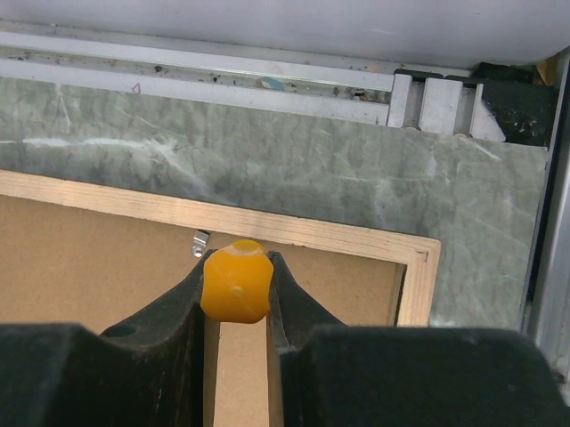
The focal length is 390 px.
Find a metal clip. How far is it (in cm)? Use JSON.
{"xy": [202, 240], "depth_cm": 22.0}
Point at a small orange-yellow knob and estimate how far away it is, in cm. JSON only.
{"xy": [237, 283], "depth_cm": 9.5}
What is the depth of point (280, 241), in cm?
20.4
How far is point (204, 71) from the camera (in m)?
0.25
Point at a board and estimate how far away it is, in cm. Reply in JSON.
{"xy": [36, 259], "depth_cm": 23.7}
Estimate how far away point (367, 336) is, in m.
0.03
